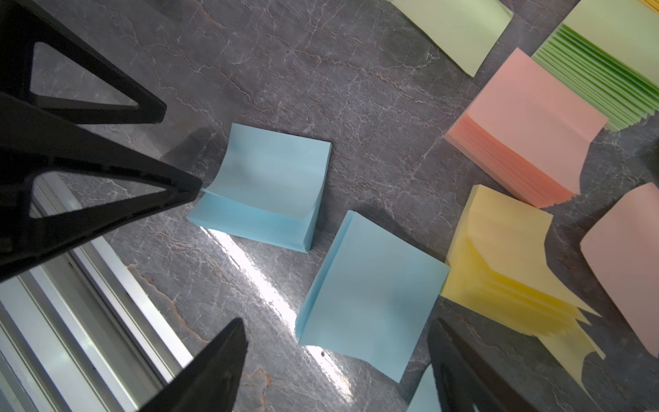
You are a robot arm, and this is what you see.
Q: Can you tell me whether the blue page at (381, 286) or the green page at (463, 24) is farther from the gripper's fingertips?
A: the green page
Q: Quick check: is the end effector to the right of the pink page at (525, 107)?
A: no
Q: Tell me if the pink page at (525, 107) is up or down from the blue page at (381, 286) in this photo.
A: up
